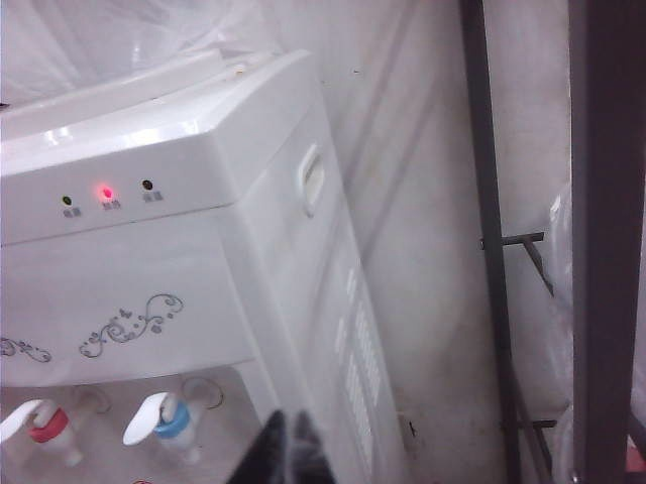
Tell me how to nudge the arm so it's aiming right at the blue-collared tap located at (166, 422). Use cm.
left by 9.9 centimetres / down by 17.6 centimetres
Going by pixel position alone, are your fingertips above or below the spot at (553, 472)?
above
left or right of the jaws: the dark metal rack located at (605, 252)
right
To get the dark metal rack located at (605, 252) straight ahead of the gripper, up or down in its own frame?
down
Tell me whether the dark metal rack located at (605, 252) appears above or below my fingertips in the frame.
above
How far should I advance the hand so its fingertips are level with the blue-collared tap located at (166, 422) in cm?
12.9 centimetres
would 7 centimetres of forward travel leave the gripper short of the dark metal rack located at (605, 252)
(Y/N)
Y
